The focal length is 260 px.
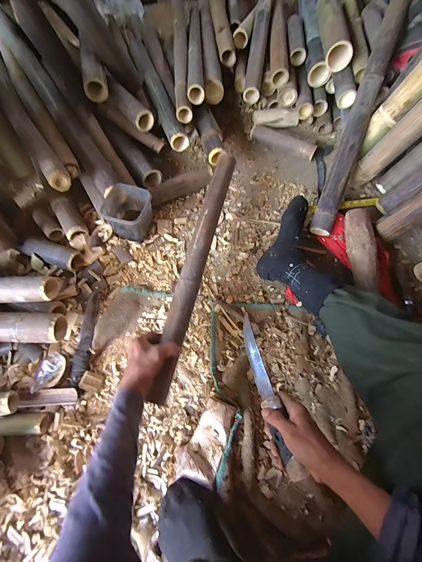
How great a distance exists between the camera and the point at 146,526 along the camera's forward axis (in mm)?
489

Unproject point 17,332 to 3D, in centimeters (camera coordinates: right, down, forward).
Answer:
(-41.0, 11.0, 54.4)

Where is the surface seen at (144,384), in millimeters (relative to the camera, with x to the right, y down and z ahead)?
(-121, 187, 463)

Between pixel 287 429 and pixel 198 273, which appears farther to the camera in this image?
pixel 198 273

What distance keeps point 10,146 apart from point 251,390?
1.02m

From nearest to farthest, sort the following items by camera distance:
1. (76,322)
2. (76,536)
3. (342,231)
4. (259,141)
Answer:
(76,536), (76,322), (342,231), (259,141)

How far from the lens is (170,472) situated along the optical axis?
530 millimetres

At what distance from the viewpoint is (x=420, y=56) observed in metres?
0.64

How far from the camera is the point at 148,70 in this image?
898 mm

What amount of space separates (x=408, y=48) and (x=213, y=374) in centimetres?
106.9

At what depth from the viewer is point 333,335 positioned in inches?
20.32

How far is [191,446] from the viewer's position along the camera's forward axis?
1.713 ft

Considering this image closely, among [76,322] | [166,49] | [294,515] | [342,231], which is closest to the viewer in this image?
[294,515]

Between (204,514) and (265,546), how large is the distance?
14.6 centimetres

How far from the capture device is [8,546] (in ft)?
1.61

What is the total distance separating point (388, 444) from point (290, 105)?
976 mm

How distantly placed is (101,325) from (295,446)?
1.640 feet

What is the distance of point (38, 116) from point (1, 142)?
0.470 ft

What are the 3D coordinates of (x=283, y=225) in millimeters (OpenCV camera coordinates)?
(192, -146, 679)

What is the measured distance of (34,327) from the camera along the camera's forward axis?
54.5 cm

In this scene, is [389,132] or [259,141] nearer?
[389,132]

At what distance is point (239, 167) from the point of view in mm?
876
